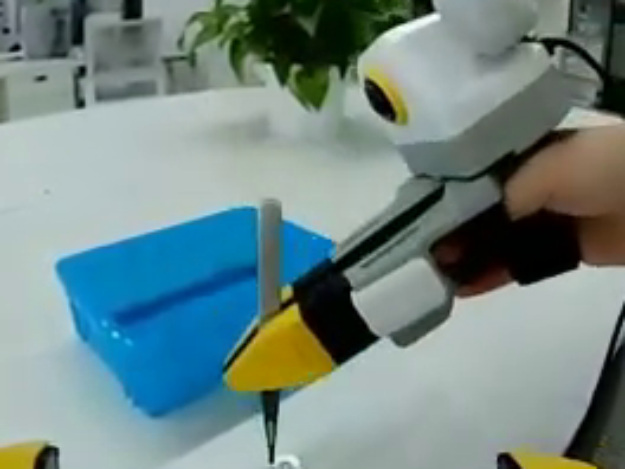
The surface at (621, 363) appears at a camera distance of 11.7 inches.
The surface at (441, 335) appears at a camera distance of 13.3 inches.
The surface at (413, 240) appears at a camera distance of 7.1 inches.
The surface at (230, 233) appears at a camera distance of 15.3 inches.
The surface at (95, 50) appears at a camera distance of 104.0 inches.
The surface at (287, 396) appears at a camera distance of 10.9 inches.
